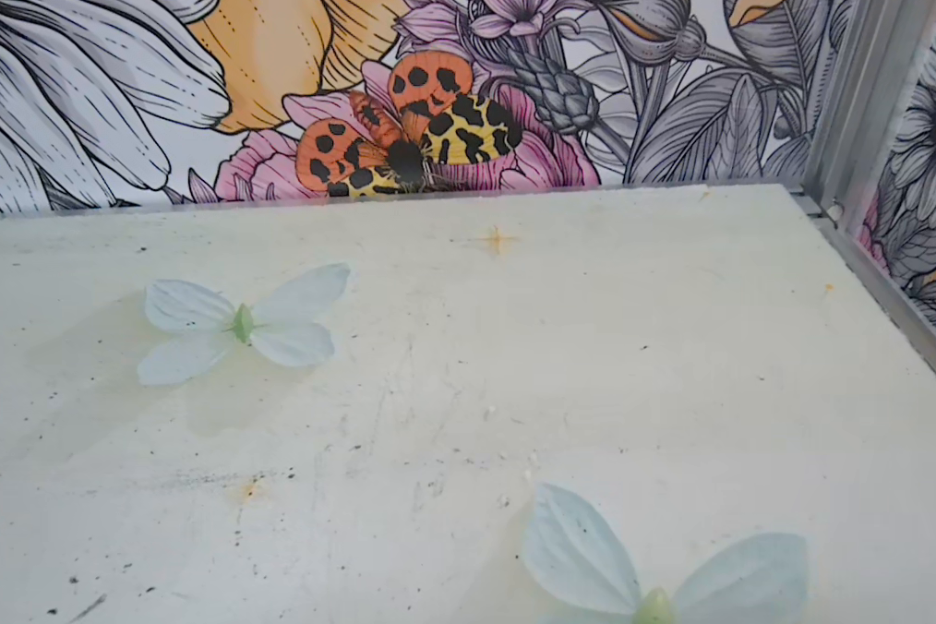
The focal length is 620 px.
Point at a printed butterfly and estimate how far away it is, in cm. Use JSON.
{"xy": [444, 132], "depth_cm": 43.2}
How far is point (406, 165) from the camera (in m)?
0.439
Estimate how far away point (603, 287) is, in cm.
33.0
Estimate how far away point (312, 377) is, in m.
0.281
